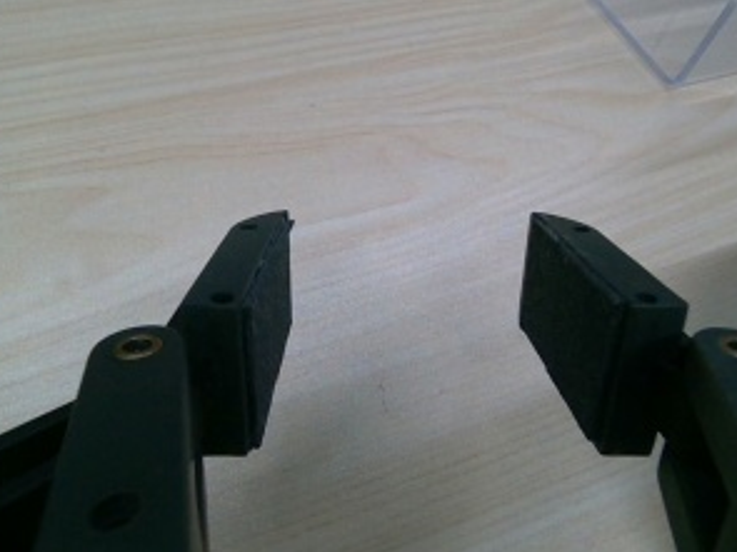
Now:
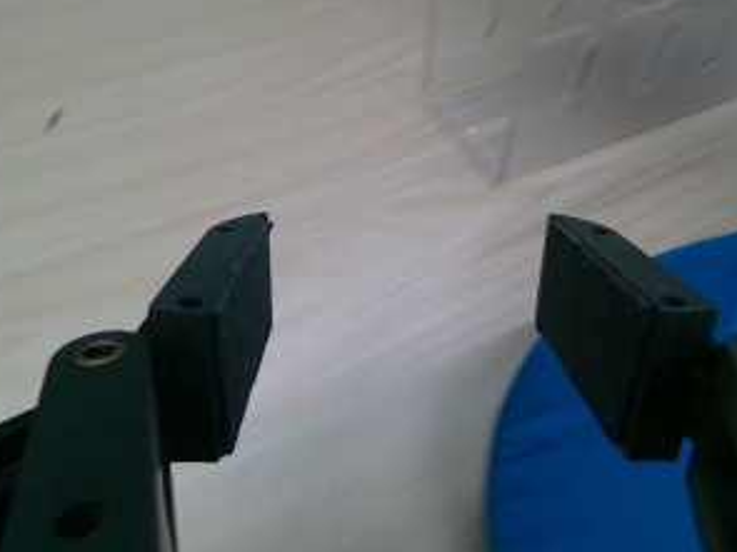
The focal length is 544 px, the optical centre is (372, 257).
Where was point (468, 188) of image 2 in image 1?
[637, 87]
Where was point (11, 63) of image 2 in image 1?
out of view
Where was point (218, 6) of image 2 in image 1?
out of view
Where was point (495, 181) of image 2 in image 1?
[674, 82]
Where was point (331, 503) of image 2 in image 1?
[493, 430]
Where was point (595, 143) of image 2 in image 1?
out of view
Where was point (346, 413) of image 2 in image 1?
[506, 326]
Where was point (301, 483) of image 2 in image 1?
[455, 401]
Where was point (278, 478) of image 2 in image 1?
[427, 392]
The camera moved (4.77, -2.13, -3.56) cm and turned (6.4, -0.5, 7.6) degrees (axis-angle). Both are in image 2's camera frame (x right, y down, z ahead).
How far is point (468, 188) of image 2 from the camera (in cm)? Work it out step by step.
Same point in image 1: (637, 87)
Lens distortion: small
With the camera's turn undone = (637, 87) rotated by (-6.4, 0.5, -7.6) degrees = (614, 118)
Disparity in x = 614 - 468 = 146 px
Pixels from centre = 614 - 372 = 242 px
Depth = (focal length · move right - pixels from centre · move ahead) / disparity = (544 · 4.77 - 242 · (-3.56)) / 146 = (2594.88 - (-861.52)) / 146 = 3456.4 / 146 = 23.7 cm
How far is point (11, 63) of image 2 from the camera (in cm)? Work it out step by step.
Same point in image 1: out of view, so can't triangulate
Estimated depth ≈ 29.1 cm
